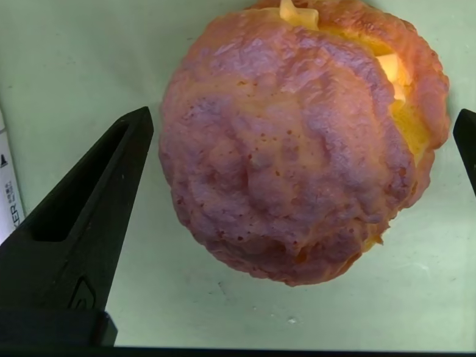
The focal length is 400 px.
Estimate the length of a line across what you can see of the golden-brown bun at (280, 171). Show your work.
Actual size ~ 6.8 cm
Edge pixels: (237, 269), (358, 0)
Size in pixels = sqrt((358 - 237)**2 + (269 - 0)**2) = 295 px
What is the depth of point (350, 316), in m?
0.16
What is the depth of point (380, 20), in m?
0.09
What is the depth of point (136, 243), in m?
0.15
